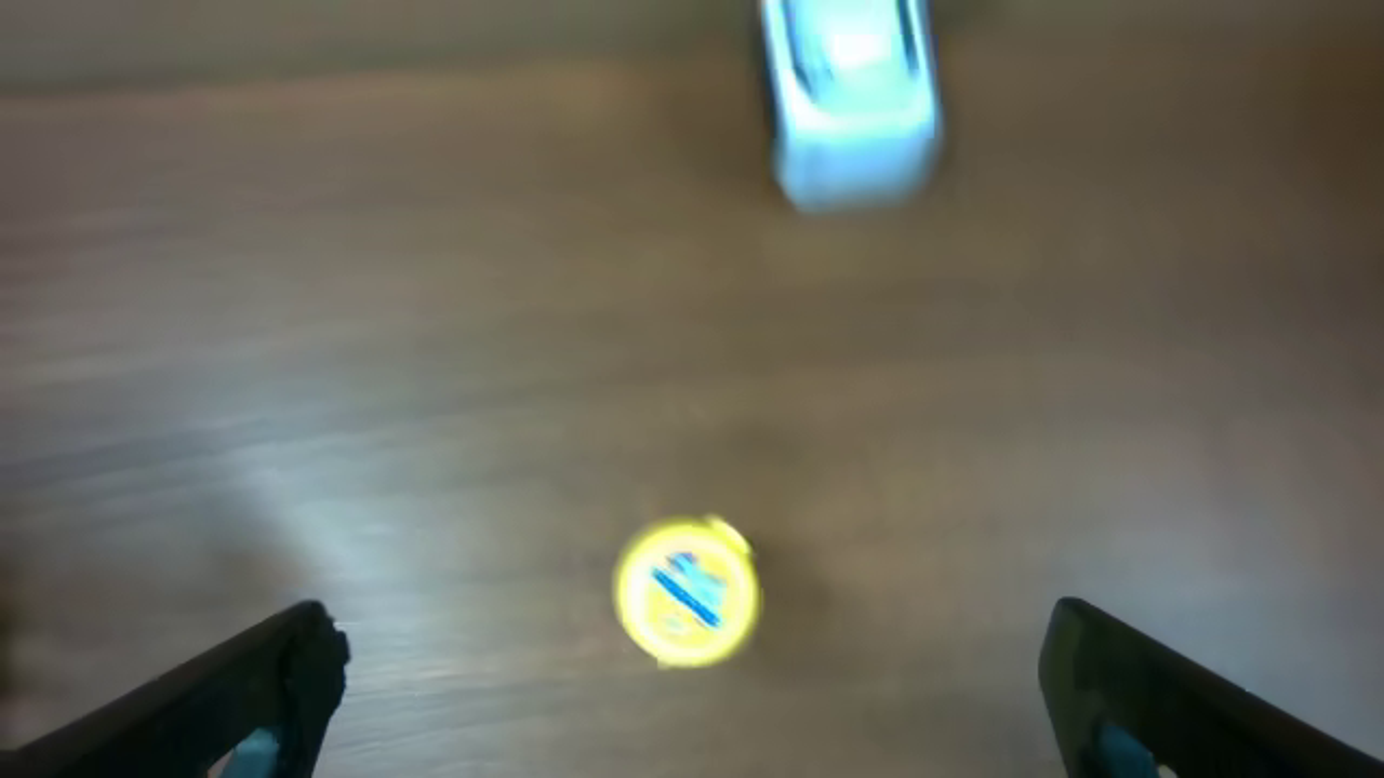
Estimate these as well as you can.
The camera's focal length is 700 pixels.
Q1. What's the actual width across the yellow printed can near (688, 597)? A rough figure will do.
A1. approx. 2 inches

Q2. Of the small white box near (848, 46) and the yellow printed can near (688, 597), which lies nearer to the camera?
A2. the yellow printed can

